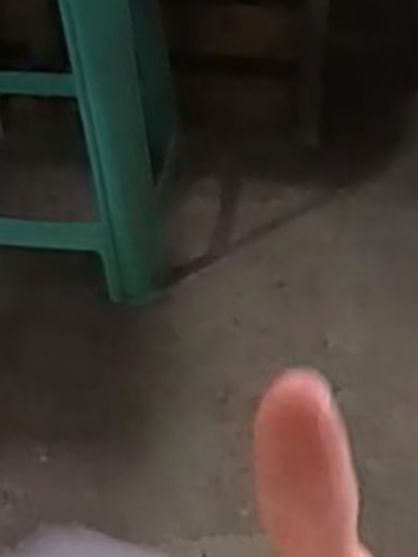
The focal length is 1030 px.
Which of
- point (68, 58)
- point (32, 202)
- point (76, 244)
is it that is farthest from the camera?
point (32, 202)

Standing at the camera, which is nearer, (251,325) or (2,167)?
(251,325)

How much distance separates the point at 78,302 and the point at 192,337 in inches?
7.28

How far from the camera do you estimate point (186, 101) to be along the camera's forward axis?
6.273 feet

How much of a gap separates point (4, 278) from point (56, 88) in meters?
0.33

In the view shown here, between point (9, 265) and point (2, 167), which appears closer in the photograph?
point (9, 265)

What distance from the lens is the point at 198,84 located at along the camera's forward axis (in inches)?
74.01

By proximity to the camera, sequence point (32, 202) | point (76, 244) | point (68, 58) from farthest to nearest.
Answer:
point (32, 202), point (68, 58), point (76, 244)

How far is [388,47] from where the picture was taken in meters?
1.84

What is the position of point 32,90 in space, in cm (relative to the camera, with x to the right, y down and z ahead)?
(-28.7, -30.7, 169.7)

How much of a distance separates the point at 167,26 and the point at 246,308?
571 mm

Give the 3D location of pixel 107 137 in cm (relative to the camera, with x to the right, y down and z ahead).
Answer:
(-16.5, -22.9, 167.8)

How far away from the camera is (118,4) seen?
1.51 metres

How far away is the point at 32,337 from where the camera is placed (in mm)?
1536

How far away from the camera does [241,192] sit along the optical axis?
1.61 metres

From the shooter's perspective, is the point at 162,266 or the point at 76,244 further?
the point at 162,266

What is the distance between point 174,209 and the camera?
5.418 ft

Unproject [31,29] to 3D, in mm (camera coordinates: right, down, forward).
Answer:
(-277, -388, 1627)

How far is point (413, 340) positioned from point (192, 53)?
695mm

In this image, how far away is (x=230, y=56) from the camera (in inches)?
71.42

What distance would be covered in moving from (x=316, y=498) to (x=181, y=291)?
138.6 centimetres

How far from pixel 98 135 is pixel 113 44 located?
6.71 inches

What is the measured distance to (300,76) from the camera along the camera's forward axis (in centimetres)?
183.0
